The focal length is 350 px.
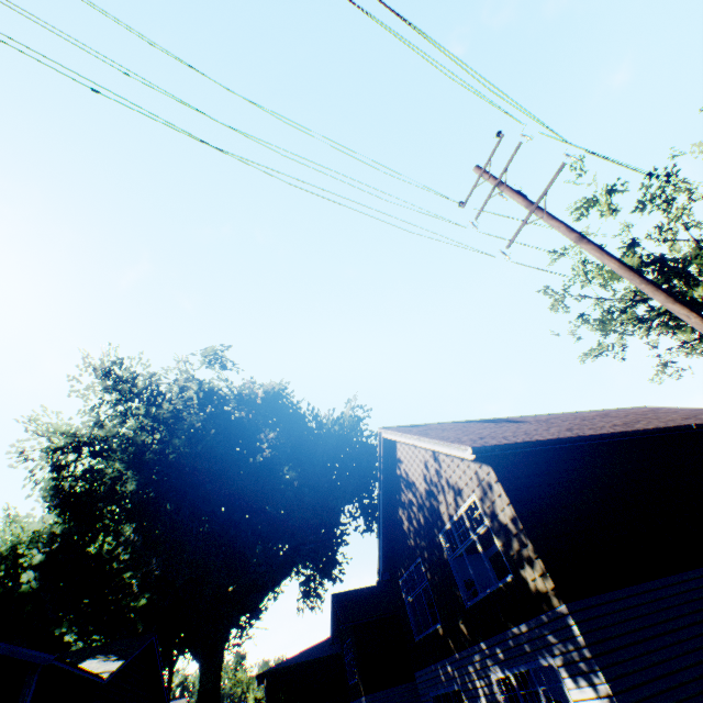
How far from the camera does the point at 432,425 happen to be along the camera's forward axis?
1552 centimetres

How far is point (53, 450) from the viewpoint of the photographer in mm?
22859

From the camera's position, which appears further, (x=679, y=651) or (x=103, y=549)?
(x=103, y=549)

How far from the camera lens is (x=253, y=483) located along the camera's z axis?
25.5 m

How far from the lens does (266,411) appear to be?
106ft

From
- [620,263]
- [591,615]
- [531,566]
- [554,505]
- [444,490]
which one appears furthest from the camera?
[444,490]

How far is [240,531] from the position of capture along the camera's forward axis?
90.4 feet

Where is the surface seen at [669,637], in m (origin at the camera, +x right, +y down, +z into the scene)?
(6.19, 5.57, 6.84)

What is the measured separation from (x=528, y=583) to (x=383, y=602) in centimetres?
2043

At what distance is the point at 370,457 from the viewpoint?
29.2 meters

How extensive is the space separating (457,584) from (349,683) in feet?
64.7

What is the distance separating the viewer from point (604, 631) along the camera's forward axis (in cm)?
673

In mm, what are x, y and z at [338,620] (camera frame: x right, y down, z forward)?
(-929, 19758, 25859)

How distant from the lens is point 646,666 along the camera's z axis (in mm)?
6430

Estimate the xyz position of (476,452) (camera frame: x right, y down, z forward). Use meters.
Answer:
(3.14, 2.53, 8.86)

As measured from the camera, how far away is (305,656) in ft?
126

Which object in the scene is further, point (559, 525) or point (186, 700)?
point (186, 700)

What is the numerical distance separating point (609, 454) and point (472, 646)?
21.9ft

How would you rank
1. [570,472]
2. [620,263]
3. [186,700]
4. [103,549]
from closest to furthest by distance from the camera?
1. [620,263]
2. [570,472]
3. [103,549]
4. [186,700]

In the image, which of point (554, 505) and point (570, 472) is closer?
point (554, 505)

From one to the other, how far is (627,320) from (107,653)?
1450 inches

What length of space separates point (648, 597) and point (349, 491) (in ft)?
82.1

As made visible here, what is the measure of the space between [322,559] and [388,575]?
21741 millimetres
